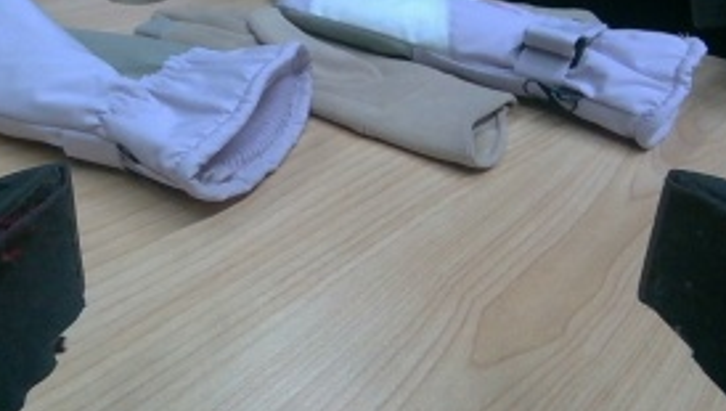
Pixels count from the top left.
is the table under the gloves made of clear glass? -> no, it has a light wood grain look
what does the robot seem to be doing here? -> probably picking up or sorting gloves
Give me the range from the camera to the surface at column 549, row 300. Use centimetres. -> 19.8 centimeters
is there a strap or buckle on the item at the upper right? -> yes, there's one near the cuff
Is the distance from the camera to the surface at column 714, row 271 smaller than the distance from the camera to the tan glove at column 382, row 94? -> Yes
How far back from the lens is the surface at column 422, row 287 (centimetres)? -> 19.7 centimeters
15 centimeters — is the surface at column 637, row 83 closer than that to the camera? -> No
